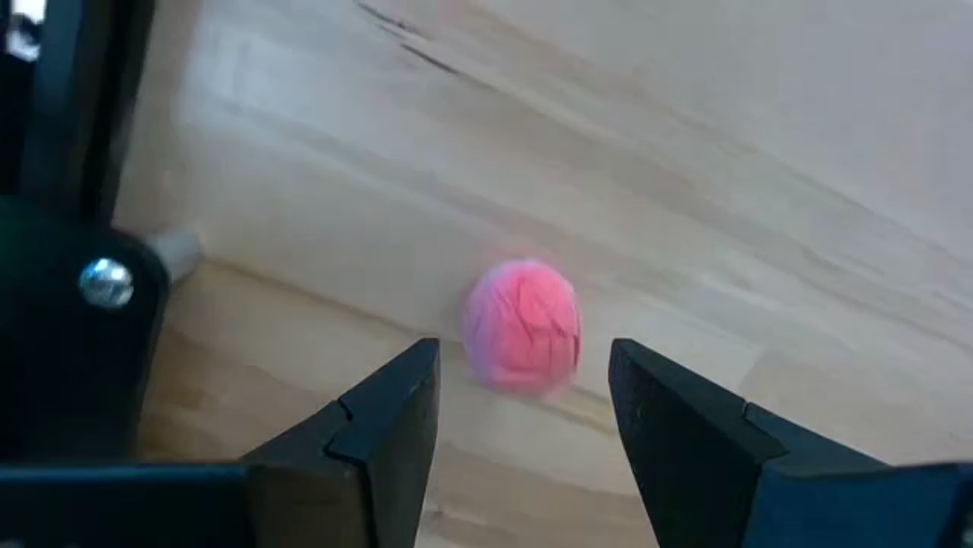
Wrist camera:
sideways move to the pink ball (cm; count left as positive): +0.3
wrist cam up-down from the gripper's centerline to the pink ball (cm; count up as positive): +1.0
